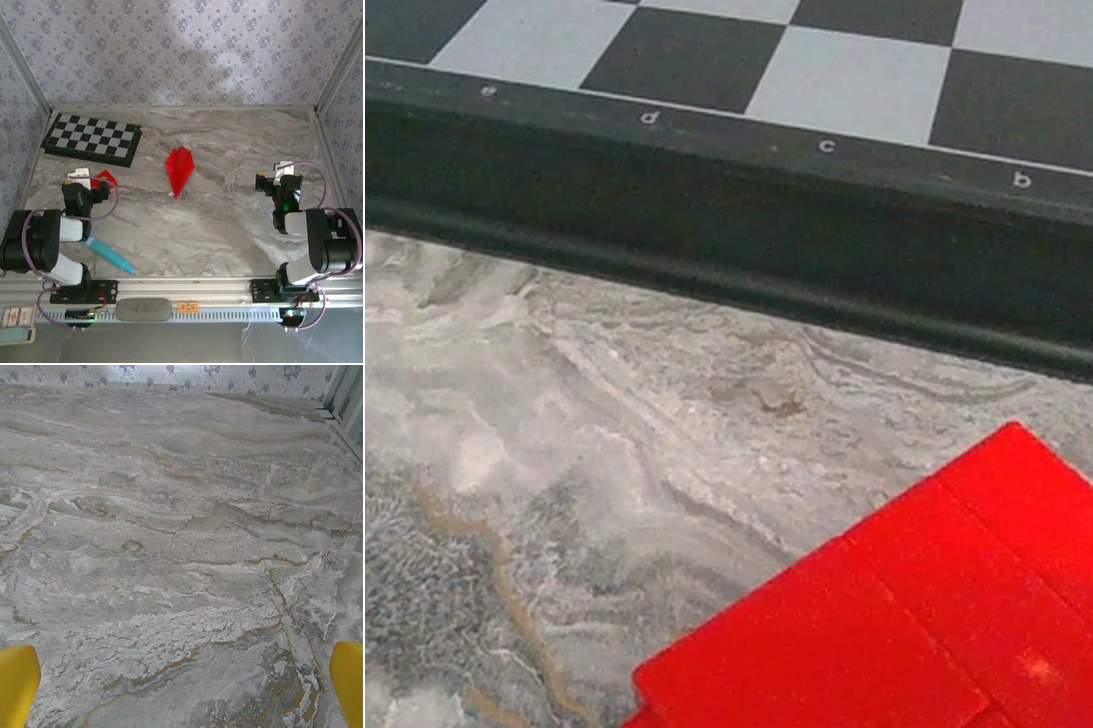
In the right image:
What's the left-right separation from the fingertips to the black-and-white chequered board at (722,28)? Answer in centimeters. right by 1.0cm
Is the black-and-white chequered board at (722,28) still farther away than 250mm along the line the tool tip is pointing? no
